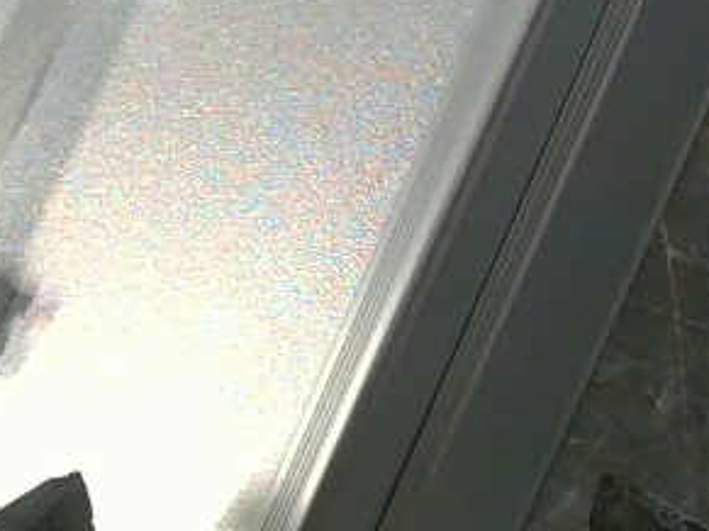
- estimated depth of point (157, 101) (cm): 19.0
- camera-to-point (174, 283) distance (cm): 18.0
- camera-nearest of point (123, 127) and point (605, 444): point (123, 127)
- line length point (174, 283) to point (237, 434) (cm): 2.9
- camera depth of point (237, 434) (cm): 17.1
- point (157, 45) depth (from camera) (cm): 19.2
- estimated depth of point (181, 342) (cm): 17.8
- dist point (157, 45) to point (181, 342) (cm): 5.4
